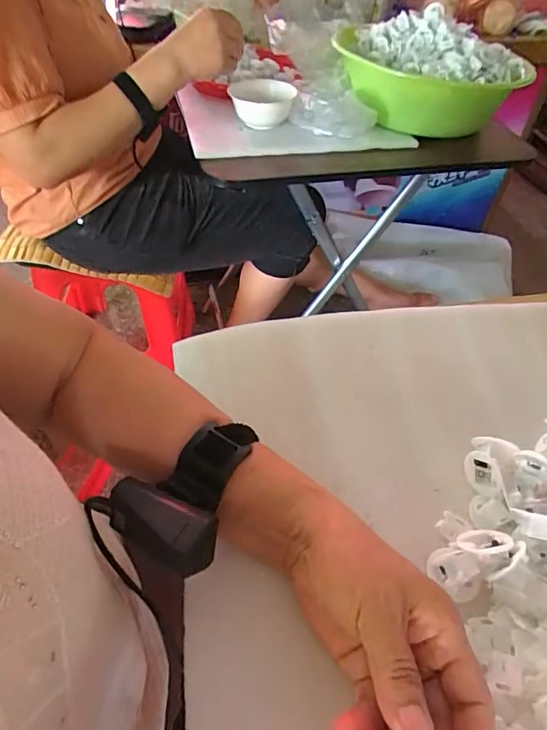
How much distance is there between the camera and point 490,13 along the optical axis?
3.873ft

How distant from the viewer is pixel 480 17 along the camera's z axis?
119.1 cm

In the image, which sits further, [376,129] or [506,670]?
[376,129]

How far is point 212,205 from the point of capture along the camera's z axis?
0.878m

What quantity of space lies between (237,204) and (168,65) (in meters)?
0.245

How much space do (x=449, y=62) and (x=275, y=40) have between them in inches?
11.61

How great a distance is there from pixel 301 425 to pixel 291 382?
0.040 metres

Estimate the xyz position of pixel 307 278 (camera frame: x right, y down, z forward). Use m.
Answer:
(0.089, -0.229, 1.254)

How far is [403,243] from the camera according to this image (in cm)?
154.8

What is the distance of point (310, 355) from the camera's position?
423 millimetres

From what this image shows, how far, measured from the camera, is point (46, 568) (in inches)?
8.05

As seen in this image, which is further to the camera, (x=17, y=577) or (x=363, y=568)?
(x=363, y=568)

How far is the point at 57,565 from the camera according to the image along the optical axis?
0.696 ft

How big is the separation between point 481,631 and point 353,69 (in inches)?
32.87

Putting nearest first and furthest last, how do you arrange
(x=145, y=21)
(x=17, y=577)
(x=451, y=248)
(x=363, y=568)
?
(x=17, y=577) < (x=363, y=568) < (x=145, y=21) < (x=451, y=248)

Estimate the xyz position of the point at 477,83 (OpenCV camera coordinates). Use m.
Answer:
(0.317, -0.438, 0.739)

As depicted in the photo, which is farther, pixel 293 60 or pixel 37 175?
pixel 293 60

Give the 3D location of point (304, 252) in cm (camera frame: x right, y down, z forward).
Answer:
(6.2, -23.0, 96.5)

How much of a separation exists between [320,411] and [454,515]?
131 millimetres

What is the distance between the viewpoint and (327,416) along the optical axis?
1.330ft

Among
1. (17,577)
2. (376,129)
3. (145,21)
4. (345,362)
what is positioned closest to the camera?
(17,577)

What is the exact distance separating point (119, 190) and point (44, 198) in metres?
0.123

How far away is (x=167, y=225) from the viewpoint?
86.4 centimetres
